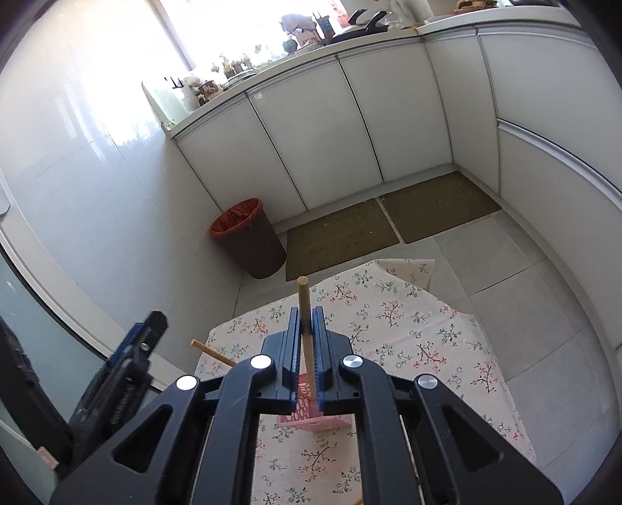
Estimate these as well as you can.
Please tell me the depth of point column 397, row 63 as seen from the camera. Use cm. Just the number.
70.4
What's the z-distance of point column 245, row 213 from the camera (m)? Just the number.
1.095
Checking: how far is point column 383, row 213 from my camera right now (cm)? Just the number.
107.3
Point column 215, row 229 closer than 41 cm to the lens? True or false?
False
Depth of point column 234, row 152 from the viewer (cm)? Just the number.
97.2
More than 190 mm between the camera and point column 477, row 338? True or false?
True
